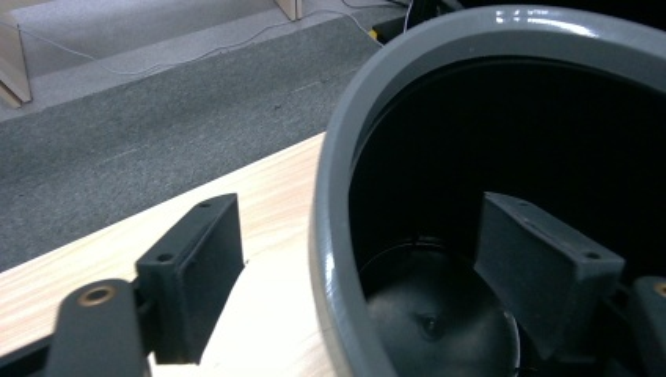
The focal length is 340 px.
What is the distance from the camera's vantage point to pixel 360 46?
1.575m

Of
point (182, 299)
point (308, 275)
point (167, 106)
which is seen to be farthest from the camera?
point (167, 106)

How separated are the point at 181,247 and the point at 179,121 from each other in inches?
54.25

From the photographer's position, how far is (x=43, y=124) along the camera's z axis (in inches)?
49.62

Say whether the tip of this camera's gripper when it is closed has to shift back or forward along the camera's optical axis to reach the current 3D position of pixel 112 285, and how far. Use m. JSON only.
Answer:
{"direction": "back", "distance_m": 0.051}

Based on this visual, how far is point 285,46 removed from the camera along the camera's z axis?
155.2cm

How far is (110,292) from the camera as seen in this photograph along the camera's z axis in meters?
0.061

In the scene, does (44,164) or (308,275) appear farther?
(44,164)

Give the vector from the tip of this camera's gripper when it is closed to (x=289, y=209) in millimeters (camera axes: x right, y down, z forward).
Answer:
(-64, 19, 318)

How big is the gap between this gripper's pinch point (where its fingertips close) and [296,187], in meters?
0.340

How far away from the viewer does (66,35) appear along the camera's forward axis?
151.8 centimetres

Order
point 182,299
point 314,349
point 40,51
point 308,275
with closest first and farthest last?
1. point 182,299
2. point 314,349
3. point 308,275
4. point 40,51

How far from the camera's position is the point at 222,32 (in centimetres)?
158.3

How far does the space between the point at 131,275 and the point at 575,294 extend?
423 millimetres

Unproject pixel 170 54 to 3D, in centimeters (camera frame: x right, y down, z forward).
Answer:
(-71.4, -59.3, 149.1)

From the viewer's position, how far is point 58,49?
1.468m

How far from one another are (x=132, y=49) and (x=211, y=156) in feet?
2.360

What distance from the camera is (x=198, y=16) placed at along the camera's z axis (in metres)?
1.638

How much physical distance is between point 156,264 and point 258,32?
68.26 inches

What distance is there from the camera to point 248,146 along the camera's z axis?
1.259 m

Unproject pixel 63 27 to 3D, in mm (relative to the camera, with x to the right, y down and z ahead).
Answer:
(-1230, -738, 1545)

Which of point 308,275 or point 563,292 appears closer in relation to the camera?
point 563,292

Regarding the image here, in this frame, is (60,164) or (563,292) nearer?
(563,292)

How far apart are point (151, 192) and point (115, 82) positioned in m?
0.583

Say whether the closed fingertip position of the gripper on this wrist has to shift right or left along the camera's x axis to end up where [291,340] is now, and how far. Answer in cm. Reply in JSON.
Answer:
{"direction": "left", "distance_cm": 5.3}

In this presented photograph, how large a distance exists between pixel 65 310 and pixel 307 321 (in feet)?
1.092

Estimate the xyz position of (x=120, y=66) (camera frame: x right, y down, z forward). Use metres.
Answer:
(-0.904, -0.520, 1.438)
